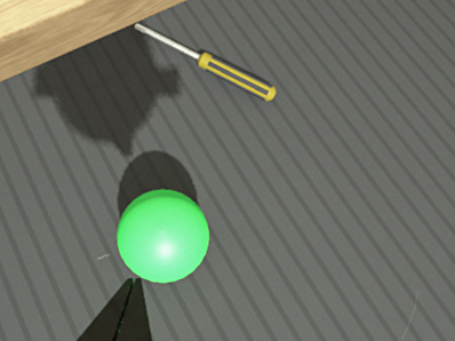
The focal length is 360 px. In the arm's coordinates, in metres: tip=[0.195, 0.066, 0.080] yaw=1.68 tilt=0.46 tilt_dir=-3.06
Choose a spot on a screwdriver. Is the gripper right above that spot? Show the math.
Screwdriver: at (220, 68)
Going straight down, the gripper lands at: (150, 295)
Gap right in the image ≈ 0.052 m
Gap up in the image ≈ 0.171 m
Image right, in the arm's axes = (cos(yaw), sin(yaw)) = (cos(1.68), sin(1.68)) = (-0.109, 0.994)
Image up, in the arm's axes = (-sin(yaw), cos(yaw)) = (-0.994, -0.109)
Move = gap right × image right + gap up × image up = 0.052 × (-0.109, 0.994) + 0.171 × (-0.994, -0.109) = (-0.176, 0.033) m
New position = tip + move = (0.195, 0.066) + (-0.176, 0.033) = (0.019, 0.099) m
Length of the move = √((-0.176)² + 0.033²) = 0.179 m
Lined up (within 0.02 m)? 0.179 ≥ 0.02, so no
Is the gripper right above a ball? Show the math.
Ball: at (162, 236)
Going straight down, the gripper lands at: (150, 295)
Gap right in the image ≈ 0.009 m
Gap up in the image ≈ 0.032 m
Image right, in the arm's axes = (cos(yaw), sin(yaw)) = (cos(1.68), sin(1.68)) = (-0.109, 0.994)
Image up, in the arm's axes = (-sin(yaw), cos(yaw)) = (-0.994, -0.109)
Move = gap right × image right + gap up × image up = 0.009 × (-0.109, 0.994) + 0.032 × (-0.994, -0.109) = (-0.033, 0.005) m
New position = tip + move = (0.195, 0.066) + (-0.033, 0.005) = (0.162, 0.071) m
Length of the move = √((-0.033)² + 0.005²) = 0.033 m
Lined up (within 0.02 m)? 0.033 ≥ 0.02, so no
